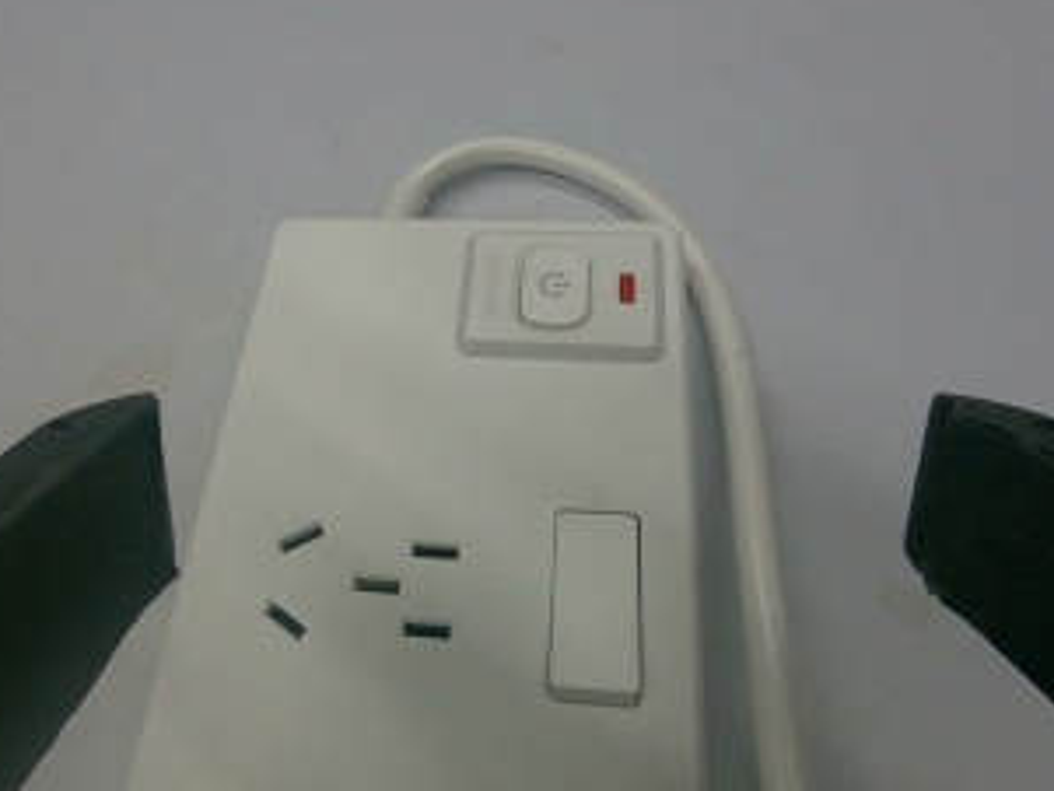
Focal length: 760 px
<question>Vertical direction only, in the image: which way is the small red light from the white rectangular cover @ (597, 603), up or down?</question>
<answer>up</answer>
<question>The white rectangular cover @ (597, 603) won't move. To reach it, does the power button go up or down in the image?</question>
<answer>down</answer>
<question>With the gripper camera view in mind, would the white rectangular cover @ (597, 603) be narrower than 3 cm?</question>
<answer>yes</answer>
